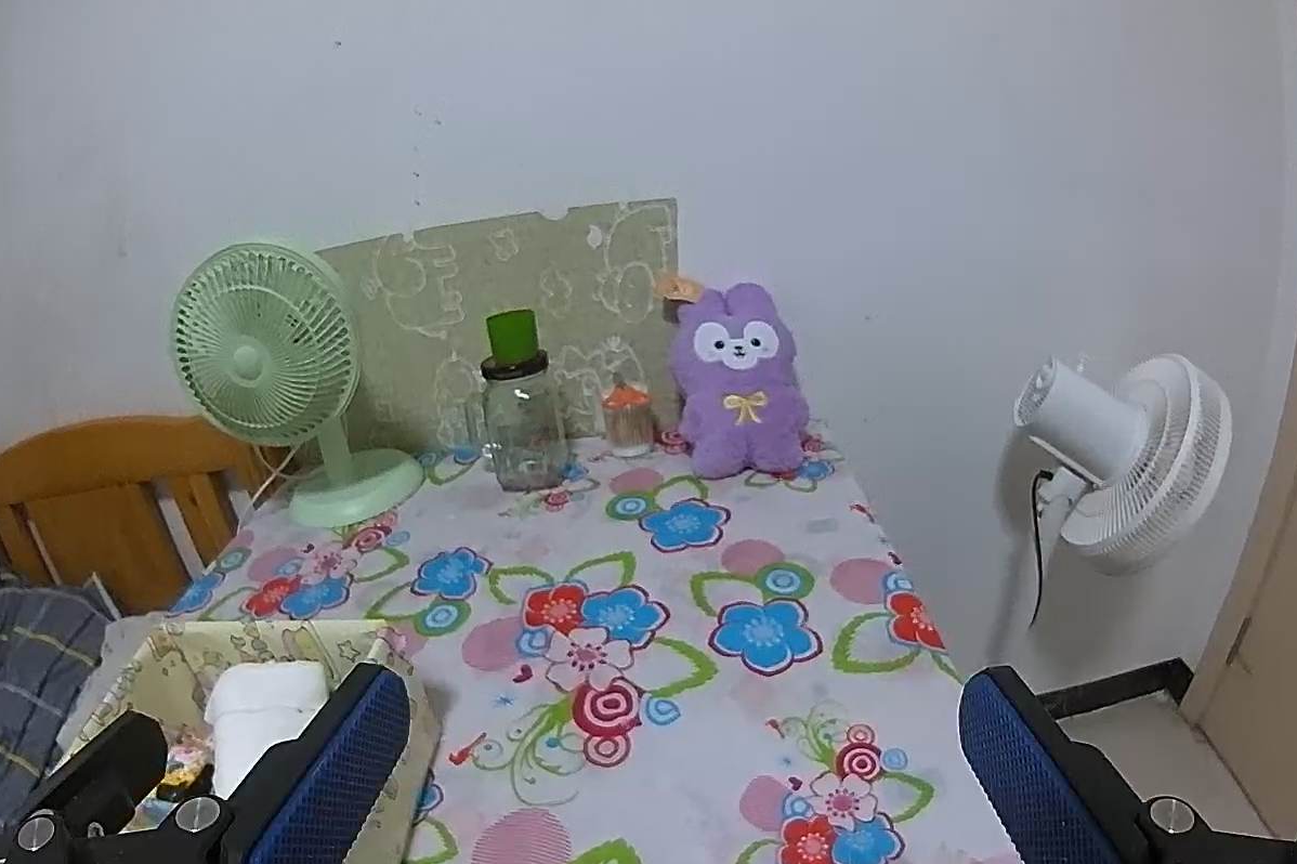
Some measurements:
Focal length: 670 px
The purple plush bunny at (732, 352) is roughly 11.9 centimeters across.
As for the white fan at (1141, 455) and the green desk fan at (263, 337), the farther away is the white fan.
